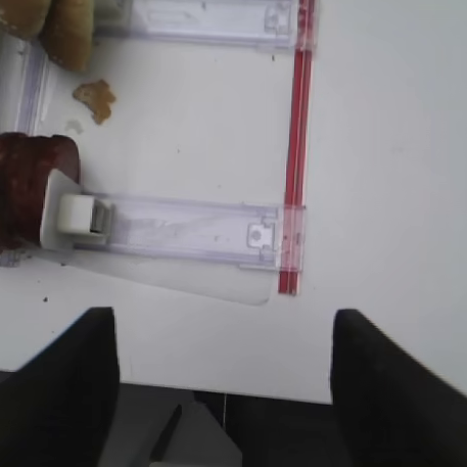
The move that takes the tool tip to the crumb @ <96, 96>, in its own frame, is 76 millimeters to the left, 27 millimeters up and 207 millimeters forward.
